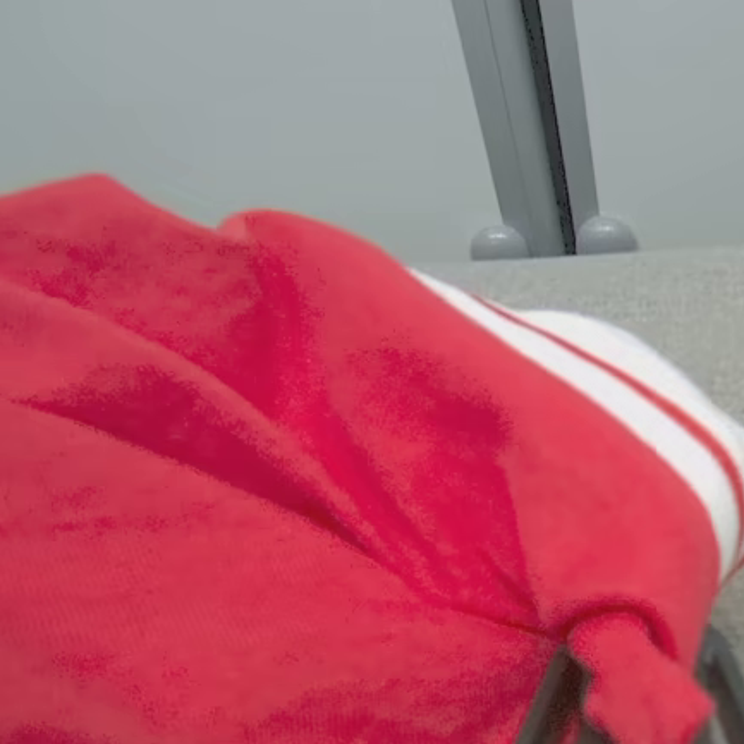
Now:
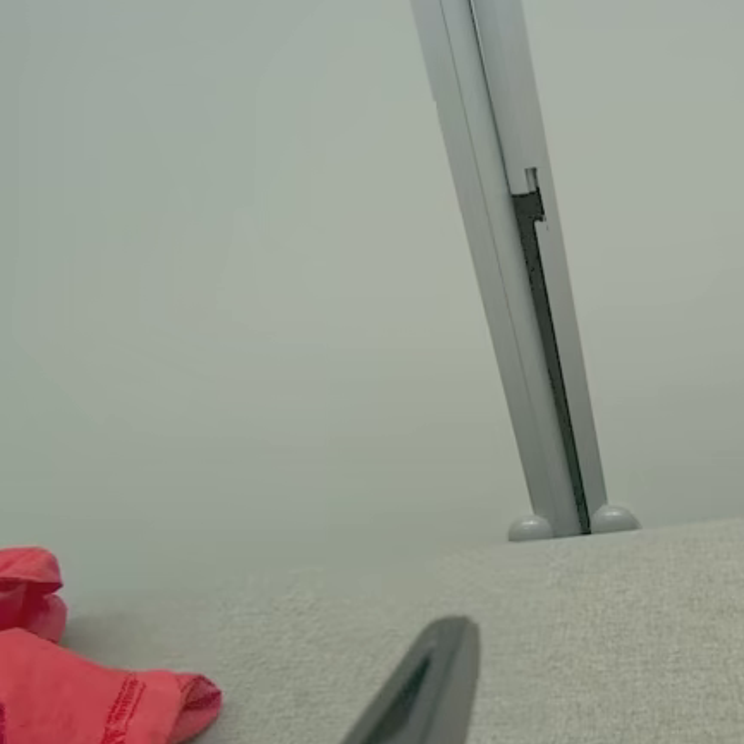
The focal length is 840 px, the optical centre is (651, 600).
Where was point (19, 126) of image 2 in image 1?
out of view
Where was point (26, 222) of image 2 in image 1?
out of view
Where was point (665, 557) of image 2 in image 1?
[674, 299]
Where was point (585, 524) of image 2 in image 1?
[568, 239]
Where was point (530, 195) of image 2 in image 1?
out of view
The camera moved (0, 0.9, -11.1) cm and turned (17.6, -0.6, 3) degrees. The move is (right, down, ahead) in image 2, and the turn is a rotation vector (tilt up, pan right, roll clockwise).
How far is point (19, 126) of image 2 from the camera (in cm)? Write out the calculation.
In image 1: out of view, so can't triangulate
Depth ≈ 55.7 cm
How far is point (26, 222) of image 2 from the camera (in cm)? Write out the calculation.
In image 1: out of view, so can't triangulate
Depth ≈ 58.8 cm
